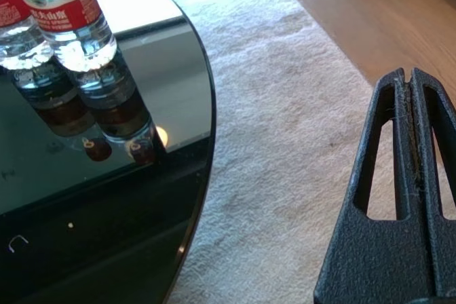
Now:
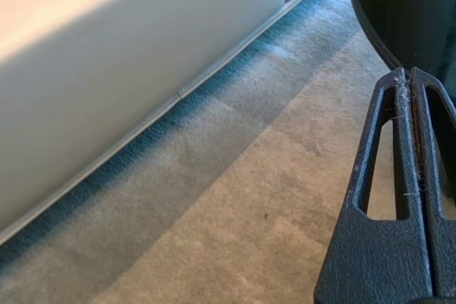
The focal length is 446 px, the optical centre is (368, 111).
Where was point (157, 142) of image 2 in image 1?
out of view
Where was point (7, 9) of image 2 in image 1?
out of view
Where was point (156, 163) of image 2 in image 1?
out of view
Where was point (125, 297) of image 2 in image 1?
out of view
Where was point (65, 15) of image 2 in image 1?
out of view
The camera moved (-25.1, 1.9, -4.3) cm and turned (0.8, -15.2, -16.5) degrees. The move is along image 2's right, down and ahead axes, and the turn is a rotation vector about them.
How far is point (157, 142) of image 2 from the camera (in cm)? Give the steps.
Same point in image 1: out of view, so can't triangulate
Estimated depth ≈ 99.7 cm
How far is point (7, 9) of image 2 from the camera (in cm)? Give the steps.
Same point in image 1: out of view, so can't triangulate
Estimated depth ≈ 62.0 cm
